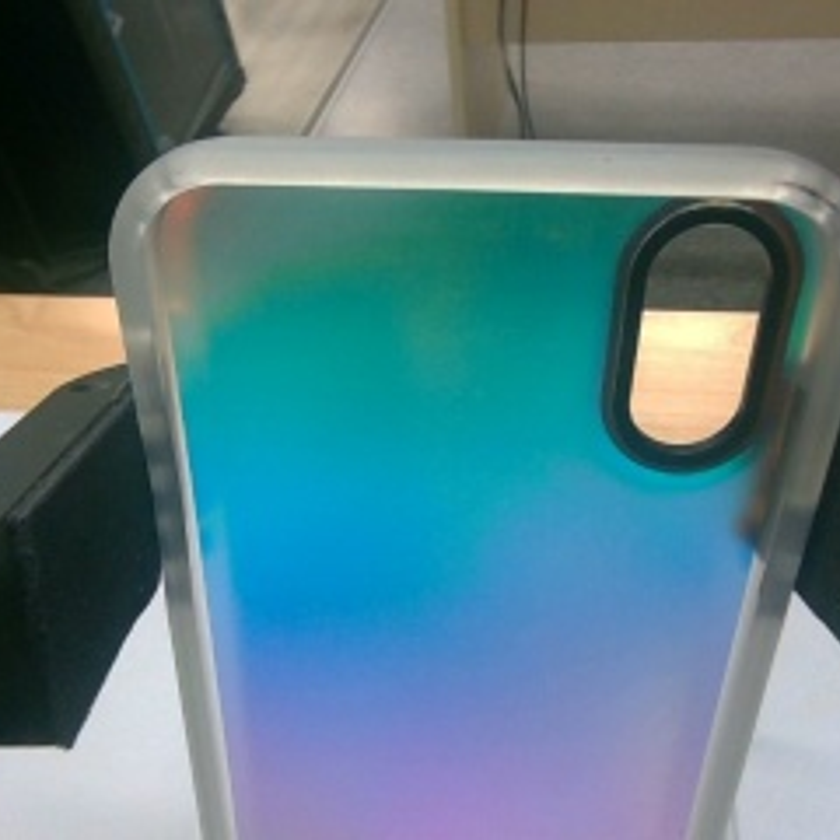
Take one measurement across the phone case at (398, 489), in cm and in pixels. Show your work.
Real size: about 7.3 cm
Endpoints: (155, 489), (817, 489)
Size in the image = 817 - 155 = 662 px
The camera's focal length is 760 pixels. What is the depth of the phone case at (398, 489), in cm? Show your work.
Distance = focal length * real size / size in the image = 760 * 7.3 / 662 = 8.4 cm
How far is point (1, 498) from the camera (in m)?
0.069
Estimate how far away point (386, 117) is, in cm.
191.6
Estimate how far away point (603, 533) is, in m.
0.085
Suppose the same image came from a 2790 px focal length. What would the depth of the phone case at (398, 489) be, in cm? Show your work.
Distance = focal length * real size / size in the image = 2790 * 7.3 / 662 = 30.8 cm
